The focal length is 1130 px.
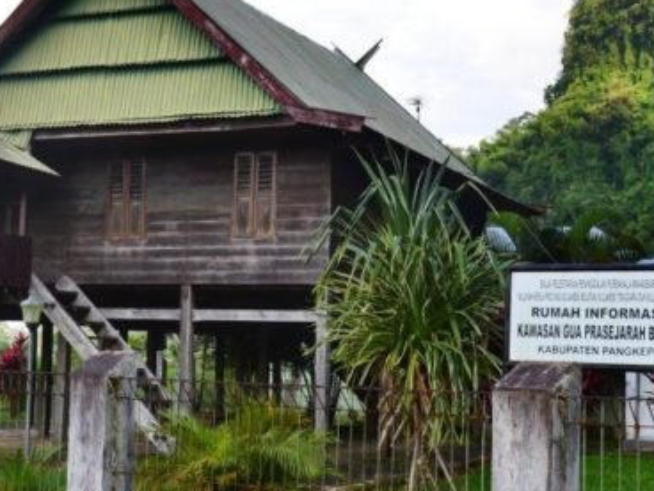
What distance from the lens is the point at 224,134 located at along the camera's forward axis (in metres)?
16.8

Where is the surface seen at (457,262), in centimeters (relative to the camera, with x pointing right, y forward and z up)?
(133, 1168, -17)

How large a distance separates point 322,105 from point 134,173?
11.3 ft

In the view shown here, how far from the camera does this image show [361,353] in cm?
1138

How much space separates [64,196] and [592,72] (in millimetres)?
42724

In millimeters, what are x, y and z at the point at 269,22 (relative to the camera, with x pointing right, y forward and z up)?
(-1148, 22305, 4405)

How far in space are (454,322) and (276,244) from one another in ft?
18.9

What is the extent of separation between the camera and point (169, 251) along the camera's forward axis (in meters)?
17.5

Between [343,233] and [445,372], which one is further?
[343,233]

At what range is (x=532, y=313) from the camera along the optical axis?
36.2ft

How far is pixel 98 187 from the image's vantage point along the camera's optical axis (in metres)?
18.1

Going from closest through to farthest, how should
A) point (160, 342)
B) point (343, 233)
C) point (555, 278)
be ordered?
point (555, 278)
point (343, 233)
point (160, 342)

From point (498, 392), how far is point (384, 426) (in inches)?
100

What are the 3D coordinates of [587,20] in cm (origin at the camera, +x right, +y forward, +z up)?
(1291, 5742, 1119)

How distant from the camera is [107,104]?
17463 mm

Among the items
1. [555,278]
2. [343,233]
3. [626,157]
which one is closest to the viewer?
[555,278]

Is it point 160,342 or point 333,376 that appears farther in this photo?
point 160,342

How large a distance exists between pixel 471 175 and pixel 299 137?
17.2 ft

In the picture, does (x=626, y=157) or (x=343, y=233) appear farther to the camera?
(x=626, y=157)

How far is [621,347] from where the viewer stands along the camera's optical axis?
10.6m

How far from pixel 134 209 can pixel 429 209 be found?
6.81 meters

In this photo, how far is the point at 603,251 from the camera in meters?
19.1

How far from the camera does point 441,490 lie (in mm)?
10481
